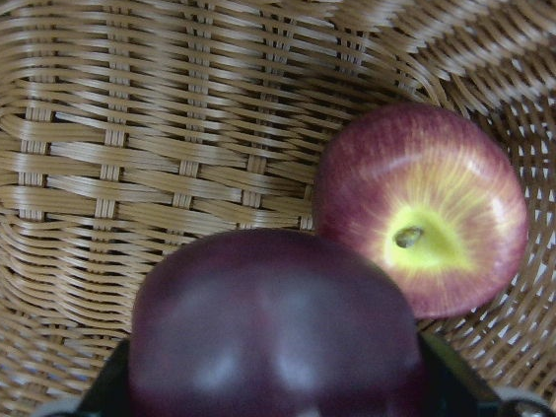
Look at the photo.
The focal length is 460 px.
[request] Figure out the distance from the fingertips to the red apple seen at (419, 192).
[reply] 0.073m.
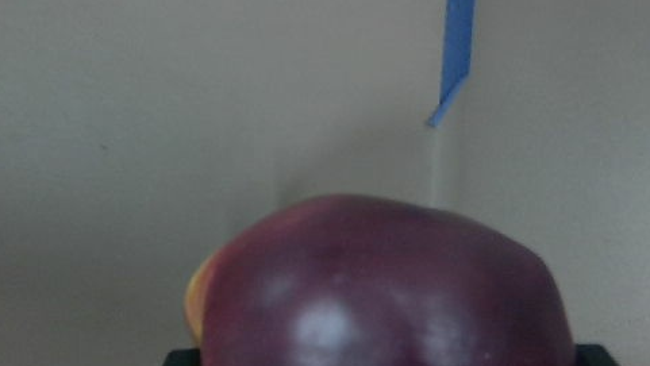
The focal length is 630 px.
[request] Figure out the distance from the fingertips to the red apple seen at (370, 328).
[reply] 0.037m.
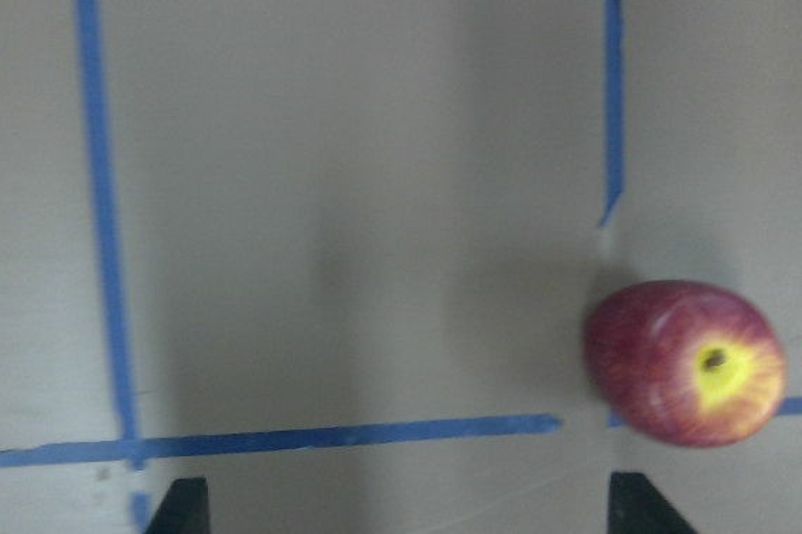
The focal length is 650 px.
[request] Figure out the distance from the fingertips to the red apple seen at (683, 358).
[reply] 0.191m.
